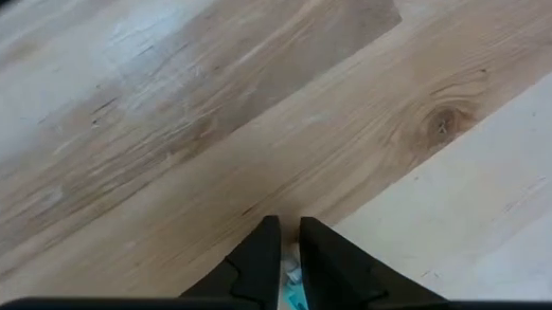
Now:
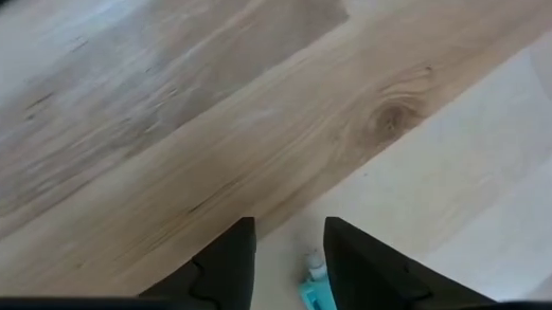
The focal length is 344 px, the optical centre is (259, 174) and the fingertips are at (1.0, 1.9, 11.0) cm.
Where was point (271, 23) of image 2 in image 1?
[325, 27]
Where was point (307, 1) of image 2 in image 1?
[360, 4]
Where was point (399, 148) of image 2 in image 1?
[452, 151]
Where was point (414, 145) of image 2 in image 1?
[468, 148]
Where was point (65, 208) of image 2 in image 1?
[126, 209]
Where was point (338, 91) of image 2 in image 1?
[389, 95]
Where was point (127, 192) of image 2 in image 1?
[184, 193]
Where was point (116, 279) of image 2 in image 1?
[171, 278]
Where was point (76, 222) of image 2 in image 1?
[136, 222]
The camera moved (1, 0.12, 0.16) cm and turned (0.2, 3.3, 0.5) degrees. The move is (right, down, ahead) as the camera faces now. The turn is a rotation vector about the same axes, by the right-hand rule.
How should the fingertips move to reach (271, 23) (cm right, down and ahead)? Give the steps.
Match in image 1: (325, 27)
Lens distortion: small
Without the rotation = (325, 27) rotated by (-0.2, -3.3, -0.5) degrees = (303, 29)
Shift in x = 303 − 271 = 32 px
Pixels from centre = 303 − 259 = 44 px
Depth = (focal length × move right − pixels from centre × move ahead) ÷ shift = (344 × 1 − 44 × 0.16) ÷ 32 = (344 − 7.04) ÷ 32 = 336.96 ÷ 32 = 10.5 cm
Right of the camera = (x − centre x) × depth ÷ focal length = (271 − 259) × 10.5 ÷ 344 = 0.4 cm
Down from the camera = (y − centre y) × depth ÷ focal length = (23 − 174) × 10.5 ÷ 344 = -4.6 cm
Offset = (right, down, depth) − fingertips = (0.4, -4.6, 10.5) − (1.0, 1.9, 11.0) = (-0.6, -6.5, -0.5) cm
Between the fingers? no
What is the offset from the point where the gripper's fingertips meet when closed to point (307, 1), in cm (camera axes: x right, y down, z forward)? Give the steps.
Match in image 1: (360, 4)
Lens distortion: small
Without the rotation = (360, 4) rotated by (-0.2, -3.3, -0.5) degrees = (337, 7)
Shift in x = 337 − 307 = 30 px
Pixels from centre = 337 − 259 = 78 px
Depth = (focal length × move right − pixels from centre × move ahead) ÷ shift = (344 × 1 − 78 × 0.16) ÷ 30 = (344 − 12.48) ÷ 30 = 331.52 ÷ 30 = 11.1 cm
Right of the camera = (x − centre x) × depth ÷ focal length = (307 − 259) × 11.1 ÷ 344 = 1.5 cm
Down from the camera = (y − centre y) × depth ÷ focal length = (1 − 174) × 11.1 ÷ 344 = -5.6 cm
Offset = (right, down, depth) − fingertips = (1.5, -5.6, 11.1) − (1.0, 1.9, 11.0) = (0.5, -7.5, 0.1) cm
Between the fingers? no
